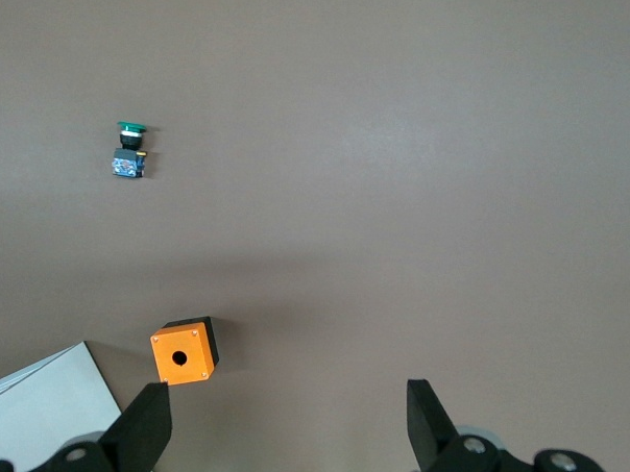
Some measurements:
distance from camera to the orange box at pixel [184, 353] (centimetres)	59.0
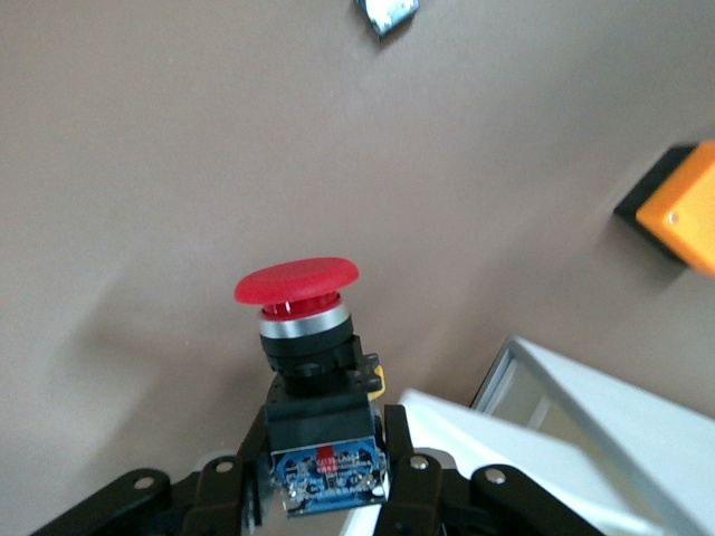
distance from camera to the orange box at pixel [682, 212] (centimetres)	30.7
